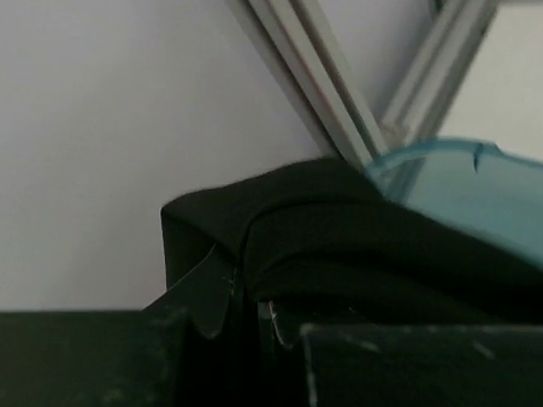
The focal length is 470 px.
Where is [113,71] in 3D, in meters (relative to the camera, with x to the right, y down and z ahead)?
(-0.090, -0.075, 0.259)

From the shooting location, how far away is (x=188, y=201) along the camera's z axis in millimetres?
158

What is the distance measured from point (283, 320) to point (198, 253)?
0.075m

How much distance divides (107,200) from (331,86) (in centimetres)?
17.9

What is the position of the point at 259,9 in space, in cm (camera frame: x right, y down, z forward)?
(-0.8, -12.3, 29.0)

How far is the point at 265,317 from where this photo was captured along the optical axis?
0.253 feet

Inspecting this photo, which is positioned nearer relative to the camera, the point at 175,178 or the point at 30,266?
the point at 30,266

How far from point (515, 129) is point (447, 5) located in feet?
0.619

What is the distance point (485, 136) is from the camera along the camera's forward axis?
44.5cm

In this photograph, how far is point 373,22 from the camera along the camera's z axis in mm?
478

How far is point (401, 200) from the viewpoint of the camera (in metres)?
0.437

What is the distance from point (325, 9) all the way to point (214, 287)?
1.239 feet

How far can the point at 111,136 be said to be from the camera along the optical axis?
27.2cm

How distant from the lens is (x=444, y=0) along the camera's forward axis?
1.814 feet

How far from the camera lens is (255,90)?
1.132 feet

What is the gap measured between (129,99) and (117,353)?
261mm

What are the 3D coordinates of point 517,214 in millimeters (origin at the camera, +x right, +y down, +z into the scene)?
(184, 8, 360)

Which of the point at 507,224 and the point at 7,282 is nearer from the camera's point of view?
the point at 7,282

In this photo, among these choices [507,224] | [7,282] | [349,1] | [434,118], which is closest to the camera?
[7,282]

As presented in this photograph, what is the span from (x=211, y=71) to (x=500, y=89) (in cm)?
30.8

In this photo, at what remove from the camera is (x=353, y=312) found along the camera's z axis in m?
0.082

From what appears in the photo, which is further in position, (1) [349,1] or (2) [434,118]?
(2) [434,118]

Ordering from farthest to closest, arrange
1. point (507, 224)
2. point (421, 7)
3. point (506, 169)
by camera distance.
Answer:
point (421, 7), point (507, 224), point (506, 169)
